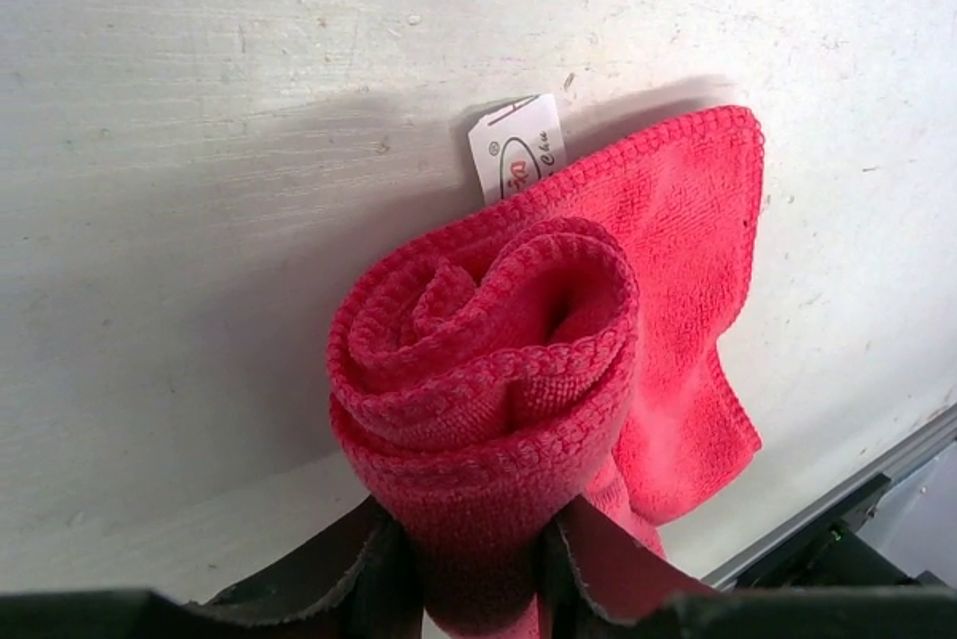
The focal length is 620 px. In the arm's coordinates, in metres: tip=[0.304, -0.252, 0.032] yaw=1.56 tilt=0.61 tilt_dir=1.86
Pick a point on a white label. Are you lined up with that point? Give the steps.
White label: pixel (518, 144)
Going straight down, the gripper lands at: (440, 402)
Error right in the picture ≈ 0.023 m
Error up in the picture ≈ 0.063 m
Picture right, in the arm's axes = (cos(yaw), sin(yaw)) = (cos(1.56), sin(1.56)) = (0.011, 1.000)
Picture up, in the arm's axes = (-sin(yaw), cos(yaw)) = (-1.000, 0.011)
Move = error right × picture right + error up × picture up = 0.023 × (0.011, 1.000) + 0.063 × (-1.000, 0.011) = (-0.063, 0.024) m
Target = tip + move = (0.304, -0.252) + (-0.063, 0.024) = (0.241, -0.228) m
Length of the move = √((-0.063)² + 0.024²) = 0.067 m
Lined up (within 0.02 m)? 0.067 ≥ 0.02, so no
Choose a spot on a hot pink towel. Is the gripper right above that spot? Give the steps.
Hot pink towel: pixel (494, 364)
Going straight down, the gripper lands at: (440, 402)
Error right in the picture ≈ -0.014 m (as if seen from straight overhead; perspective puts the point's pixel right of the landing spot)
Error up in the picture ≈ 0.052 m
Picture right, in the arm's axes = (cos(yaw), sin(yaw)) = (cos(1.56), sin(1.56)) = (0.011, 1.000)
Picture up, in the arm's axes = (-sin(yaw), cos(yaw)) = (-1.000, 0.011)
Move = error right × picture right + error up × picture up = -0.014 × (0.011, 1.000) + 0.052 × (-1.000, 0.011) = (-0.052, -0.013) m
Target = tip + move = (0.304, -0.252) + (-0.052, -0.013) = (0.252, -0.265) m
Length of the move = √((-0.052)² + (-0.013)²) = 0.054 m
Lined up (within 0.02 m)? 0.054 ≥ 0.02, so no
